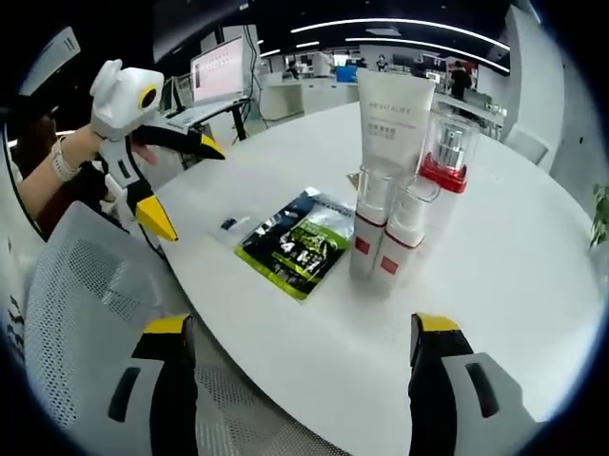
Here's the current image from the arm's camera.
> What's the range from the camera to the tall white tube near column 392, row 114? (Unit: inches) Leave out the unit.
4.6
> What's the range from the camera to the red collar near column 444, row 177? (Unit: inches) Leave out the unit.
4.2
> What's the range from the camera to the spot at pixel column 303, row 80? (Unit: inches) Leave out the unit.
94.7
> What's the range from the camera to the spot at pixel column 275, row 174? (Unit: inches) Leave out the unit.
15.1
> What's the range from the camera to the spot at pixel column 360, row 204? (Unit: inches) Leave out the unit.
6.0
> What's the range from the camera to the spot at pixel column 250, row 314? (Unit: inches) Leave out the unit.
7.4
